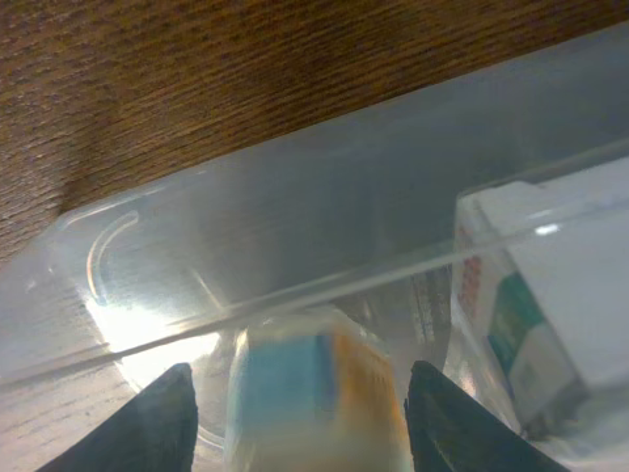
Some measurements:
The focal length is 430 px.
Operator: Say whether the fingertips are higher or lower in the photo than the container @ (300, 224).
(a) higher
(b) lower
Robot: (b) lower
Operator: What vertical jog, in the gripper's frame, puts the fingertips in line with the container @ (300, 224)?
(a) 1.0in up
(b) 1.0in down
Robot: (a) 1.0in up
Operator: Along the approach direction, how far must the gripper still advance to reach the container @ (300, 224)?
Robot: 1.3in.
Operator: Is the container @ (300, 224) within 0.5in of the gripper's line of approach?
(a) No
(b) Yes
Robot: (a) No
